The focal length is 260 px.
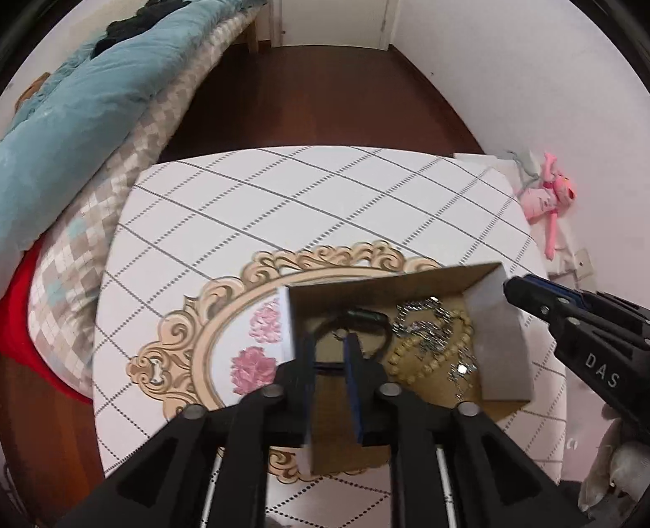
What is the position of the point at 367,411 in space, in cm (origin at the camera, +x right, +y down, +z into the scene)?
(1.3, 4.6, 7.0)

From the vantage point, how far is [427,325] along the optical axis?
212 millimetres

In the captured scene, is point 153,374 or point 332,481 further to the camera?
point 153,374

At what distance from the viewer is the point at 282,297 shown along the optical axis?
0.150 meters

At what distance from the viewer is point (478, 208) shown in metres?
0.284

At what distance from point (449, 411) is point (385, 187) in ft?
0.842

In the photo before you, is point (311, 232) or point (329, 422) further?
point (311, 232)

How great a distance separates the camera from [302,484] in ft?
0.505

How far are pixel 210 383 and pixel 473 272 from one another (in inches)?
9.36

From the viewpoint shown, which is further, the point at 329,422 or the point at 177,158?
the point at 177,158

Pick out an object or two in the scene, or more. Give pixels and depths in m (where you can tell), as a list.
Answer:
- open cardboard box (365, 289): 0.175 m
- cream bead string (431, 357)
- teal duvet (93, 106)
- black bracelet (361, 319)

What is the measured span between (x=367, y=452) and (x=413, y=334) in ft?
0.358

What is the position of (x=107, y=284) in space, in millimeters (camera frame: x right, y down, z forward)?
(-245, 21, 210)

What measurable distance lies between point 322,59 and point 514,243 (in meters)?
1.760

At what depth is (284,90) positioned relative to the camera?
3.642ft

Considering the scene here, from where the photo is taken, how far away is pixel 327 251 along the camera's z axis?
0.798 ft

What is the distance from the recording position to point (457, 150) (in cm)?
101.9

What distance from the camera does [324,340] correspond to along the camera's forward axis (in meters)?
0.207
